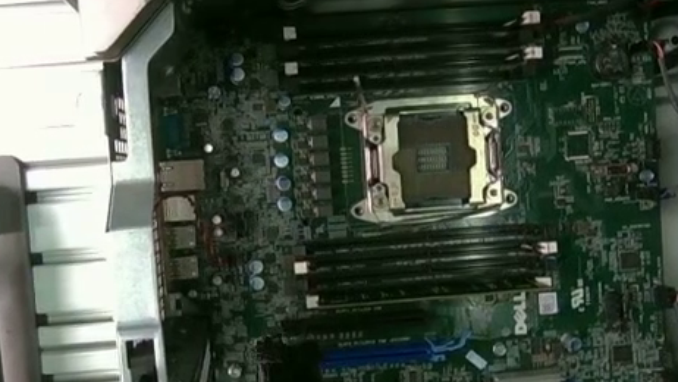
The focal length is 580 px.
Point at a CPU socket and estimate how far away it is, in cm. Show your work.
Position in the image: (430, 146)
Endpoints: (364, 163), (500, 155)
Span in pixels = sqrt((500 - 364)^2 + (163 - 155)^2) = 136 px
Real span: about 8.4 cm
Depth = focal length * real span / span in pixels = 580 * 8.4 / 136 = 35.8 cm
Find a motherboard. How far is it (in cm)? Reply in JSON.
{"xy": [418, 193], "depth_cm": 35.0}
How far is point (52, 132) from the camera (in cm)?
36.6
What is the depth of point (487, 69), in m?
0.348
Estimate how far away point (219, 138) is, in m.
0.349
